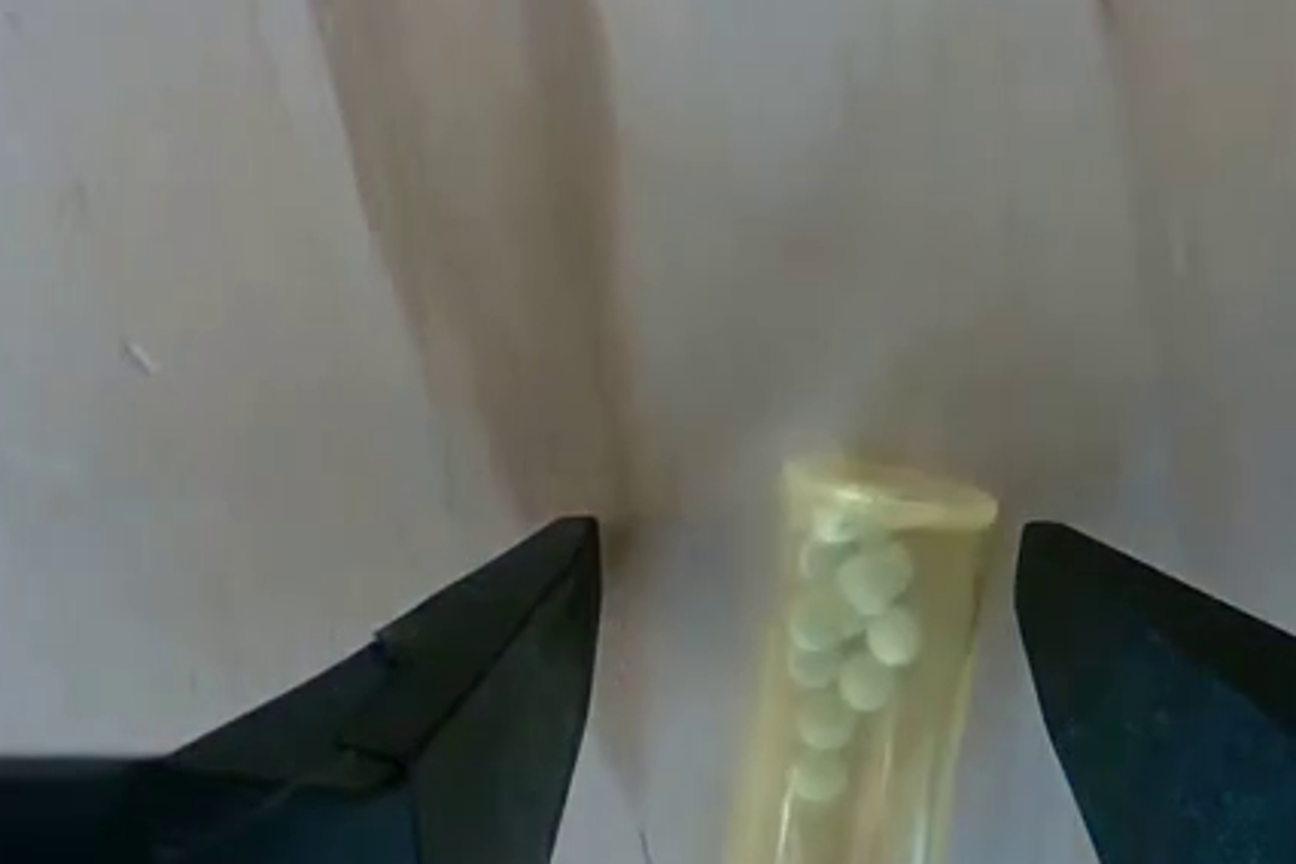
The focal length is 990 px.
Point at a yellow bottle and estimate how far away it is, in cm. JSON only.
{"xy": [838, 825], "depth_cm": 12.0}
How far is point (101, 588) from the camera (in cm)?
11.4
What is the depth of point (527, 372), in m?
0.114
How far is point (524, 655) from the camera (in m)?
0.076
